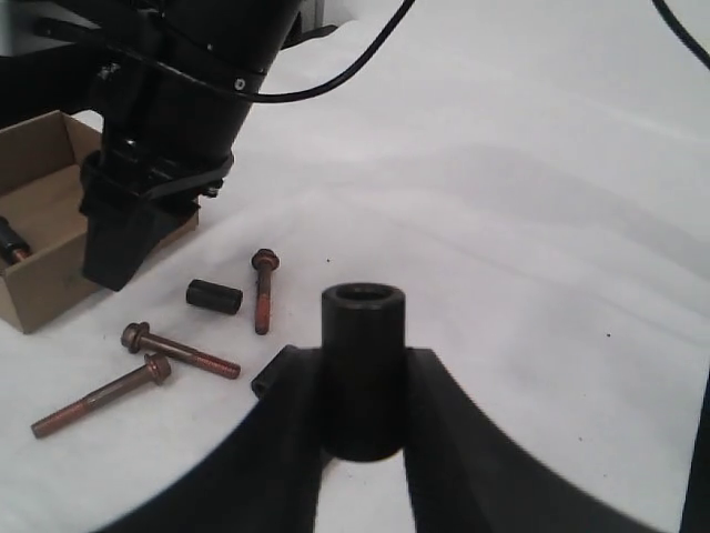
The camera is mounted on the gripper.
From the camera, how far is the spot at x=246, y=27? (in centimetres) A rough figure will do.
about 22 cm
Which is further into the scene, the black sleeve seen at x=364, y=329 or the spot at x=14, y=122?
the spot at x=14, y=122
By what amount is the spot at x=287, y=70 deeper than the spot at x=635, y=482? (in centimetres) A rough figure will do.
about 41 cm
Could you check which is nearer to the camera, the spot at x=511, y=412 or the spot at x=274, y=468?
the spot at x=274, y=468
